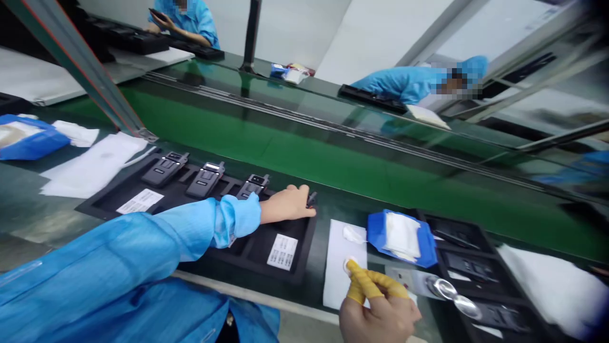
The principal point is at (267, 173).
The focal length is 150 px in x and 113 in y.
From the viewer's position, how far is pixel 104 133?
452 millimetres

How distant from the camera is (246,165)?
491mm

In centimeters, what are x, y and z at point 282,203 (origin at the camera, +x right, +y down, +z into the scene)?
(2.9, 7.5, 29.1)

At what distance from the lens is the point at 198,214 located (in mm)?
232

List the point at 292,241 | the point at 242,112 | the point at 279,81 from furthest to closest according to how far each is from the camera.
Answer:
the point at 242,112 → the point at 279,81 → the point at 292,241

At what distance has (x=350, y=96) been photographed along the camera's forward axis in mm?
1093

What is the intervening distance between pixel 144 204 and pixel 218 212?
9.28 inches

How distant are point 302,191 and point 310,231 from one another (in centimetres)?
12.9

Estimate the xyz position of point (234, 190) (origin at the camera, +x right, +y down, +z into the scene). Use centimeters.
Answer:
(-8.3, 5.7, 39.2)

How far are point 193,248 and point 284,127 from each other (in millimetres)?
2066

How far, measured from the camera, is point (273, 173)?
0.484m

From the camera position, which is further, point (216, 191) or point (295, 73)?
point (295, 73)

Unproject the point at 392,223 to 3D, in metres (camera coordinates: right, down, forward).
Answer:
(0.317, 0.164, 0.387)

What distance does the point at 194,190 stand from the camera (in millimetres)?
369

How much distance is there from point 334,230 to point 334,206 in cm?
9.0

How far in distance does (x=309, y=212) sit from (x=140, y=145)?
528mm

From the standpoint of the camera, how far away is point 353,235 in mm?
402

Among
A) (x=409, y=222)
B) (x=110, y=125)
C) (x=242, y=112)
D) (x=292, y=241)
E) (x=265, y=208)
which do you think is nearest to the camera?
(x=265, y=208)

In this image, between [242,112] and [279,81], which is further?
[242,112]

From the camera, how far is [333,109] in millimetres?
1796

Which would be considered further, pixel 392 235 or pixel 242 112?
pixel 242 112

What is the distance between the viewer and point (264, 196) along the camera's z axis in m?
0.389

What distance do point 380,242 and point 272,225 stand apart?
0.269 meters
